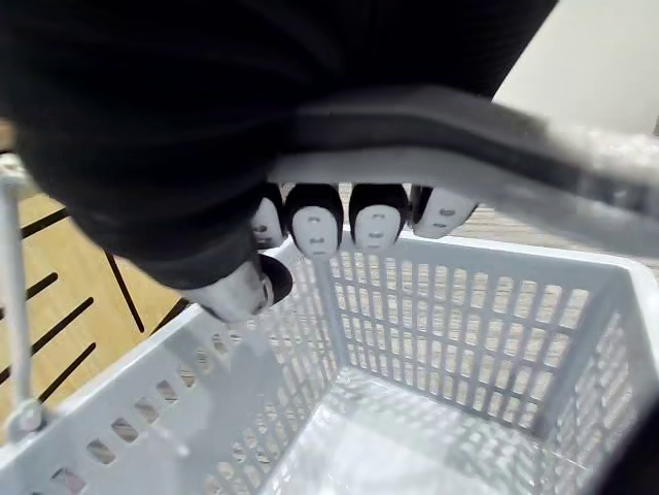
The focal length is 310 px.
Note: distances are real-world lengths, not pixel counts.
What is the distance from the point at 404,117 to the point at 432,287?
22.5cm

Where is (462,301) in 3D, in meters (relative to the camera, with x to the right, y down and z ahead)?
(0.114, 0.034, 0.249)

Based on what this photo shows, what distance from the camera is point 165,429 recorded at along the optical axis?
199 millimetres

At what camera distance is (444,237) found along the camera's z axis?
9.30 inches

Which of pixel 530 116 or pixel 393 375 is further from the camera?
pixel 393 375

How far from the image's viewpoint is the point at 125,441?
0.18 m

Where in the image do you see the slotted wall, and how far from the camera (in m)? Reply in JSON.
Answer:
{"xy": [443, 309], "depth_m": 0.263}

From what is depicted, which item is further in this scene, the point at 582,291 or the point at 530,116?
the point at 582,291

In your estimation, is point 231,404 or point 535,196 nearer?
point 535,196

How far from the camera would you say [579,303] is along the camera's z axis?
0.20 metres

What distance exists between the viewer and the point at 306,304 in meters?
0.31

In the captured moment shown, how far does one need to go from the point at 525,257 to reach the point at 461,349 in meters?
0.10

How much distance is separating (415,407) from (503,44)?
330 mm

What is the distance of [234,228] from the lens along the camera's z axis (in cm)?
6.7

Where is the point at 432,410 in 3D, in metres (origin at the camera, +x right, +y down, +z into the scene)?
(0.112, 0.151, 0.311)

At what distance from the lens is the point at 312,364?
1.070ft

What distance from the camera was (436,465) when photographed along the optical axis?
0.927 ft

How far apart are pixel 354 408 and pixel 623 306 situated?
0.803 ft
